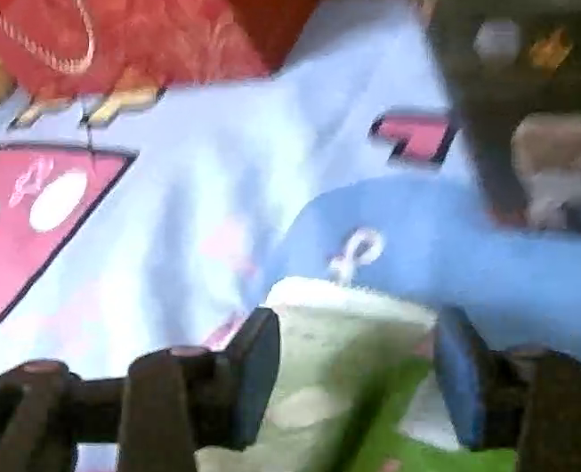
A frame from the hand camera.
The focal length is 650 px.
pixel <52, 264> depth (from camera) ... 29.0 cm
depth of the green-and-white snack packet seen at <344, 396> ... 15.5 cm
depth of pixel <545, 219> ... 18.1 cm
